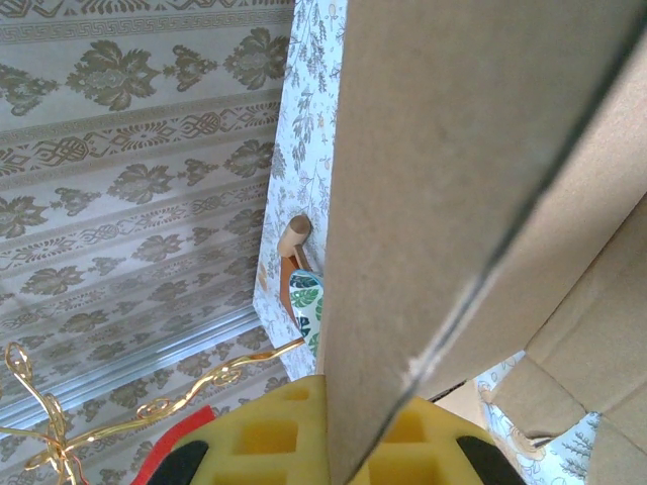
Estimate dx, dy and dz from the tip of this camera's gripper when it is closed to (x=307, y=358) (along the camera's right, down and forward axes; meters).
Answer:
(-0.032, 0.155, 0.557)

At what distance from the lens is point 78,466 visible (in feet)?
1.316

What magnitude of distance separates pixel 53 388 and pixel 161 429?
0.221m

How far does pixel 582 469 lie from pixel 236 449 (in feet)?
0.904

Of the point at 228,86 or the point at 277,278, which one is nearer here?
the point at 228,86

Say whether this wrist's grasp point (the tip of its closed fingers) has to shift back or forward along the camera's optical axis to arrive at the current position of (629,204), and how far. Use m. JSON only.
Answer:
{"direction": "forward", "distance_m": 0.078}

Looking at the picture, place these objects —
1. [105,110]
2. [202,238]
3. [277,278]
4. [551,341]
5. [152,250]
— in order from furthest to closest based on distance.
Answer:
[277,278]
[202,238]
[152,250]
[105,110]
[551,341]

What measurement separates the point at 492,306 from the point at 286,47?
333mm

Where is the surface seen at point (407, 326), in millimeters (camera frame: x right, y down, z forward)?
(11, 12, 54)

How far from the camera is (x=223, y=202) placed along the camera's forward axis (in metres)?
0.563

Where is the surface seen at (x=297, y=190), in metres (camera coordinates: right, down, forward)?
(-0.034, -0.062, 0.474)

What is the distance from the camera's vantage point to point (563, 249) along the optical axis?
0.589 feet

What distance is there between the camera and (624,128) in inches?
5.75

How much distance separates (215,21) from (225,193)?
0.242m

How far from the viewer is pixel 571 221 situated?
0.167 meters

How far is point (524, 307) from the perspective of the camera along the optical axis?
0.687 feet

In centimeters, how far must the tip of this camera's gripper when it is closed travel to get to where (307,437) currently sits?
3.0

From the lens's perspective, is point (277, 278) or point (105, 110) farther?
point (277, 278)

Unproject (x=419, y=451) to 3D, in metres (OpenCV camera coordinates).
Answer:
(0.014, 0.032, 0.059)

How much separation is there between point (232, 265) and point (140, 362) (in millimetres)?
313

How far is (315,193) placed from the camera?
43.4cm

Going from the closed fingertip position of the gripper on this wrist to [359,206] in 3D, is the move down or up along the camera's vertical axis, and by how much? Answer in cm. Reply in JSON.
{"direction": "up", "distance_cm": 4.2}

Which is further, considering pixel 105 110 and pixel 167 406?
pixel 167 406

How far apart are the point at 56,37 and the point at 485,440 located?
0.376 m

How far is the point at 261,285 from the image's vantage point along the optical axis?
759 millimetres

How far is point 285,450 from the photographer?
2.83 inches

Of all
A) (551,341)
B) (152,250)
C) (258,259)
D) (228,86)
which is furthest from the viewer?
(258,259)
